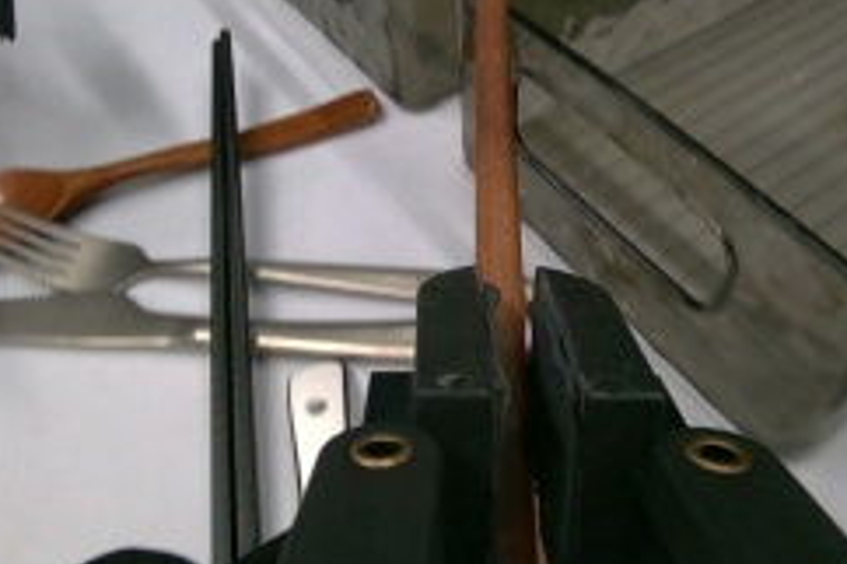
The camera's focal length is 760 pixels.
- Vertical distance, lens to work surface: 19.4 cm
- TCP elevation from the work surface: 10.0 cm
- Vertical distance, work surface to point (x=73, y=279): 0.0 cm
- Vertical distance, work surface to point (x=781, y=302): 5.5 cm
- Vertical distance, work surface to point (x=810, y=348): 4.8 cm
